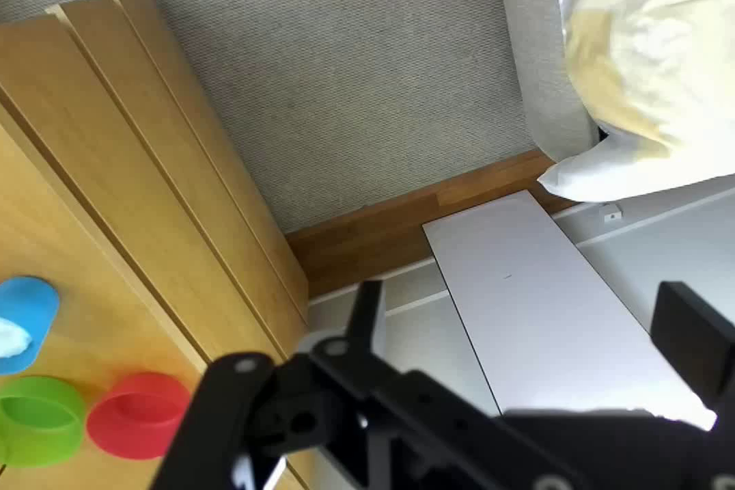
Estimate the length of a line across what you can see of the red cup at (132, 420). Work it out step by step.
Physical size ≈ 11.8 cm
Opposite edges: (117, 456), (155, 372)
Apparent size = √((155 − 117)² + (456 − 372)²) = 92 px
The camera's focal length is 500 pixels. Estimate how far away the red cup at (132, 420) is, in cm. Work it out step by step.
Distance = focal length × physical size ÷ apparent size = 500 × 11.8 ÷ 92 = 64.1 cm
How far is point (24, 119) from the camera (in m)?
0.506
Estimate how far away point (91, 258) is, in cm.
54.9
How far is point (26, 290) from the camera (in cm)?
52.1
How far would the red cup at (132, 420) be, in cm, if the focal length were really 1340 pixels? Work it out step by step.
Distance = focal length × physical size ÷ apparent size = 1340 × 11.8 ÷ 92 = 171.9 cm
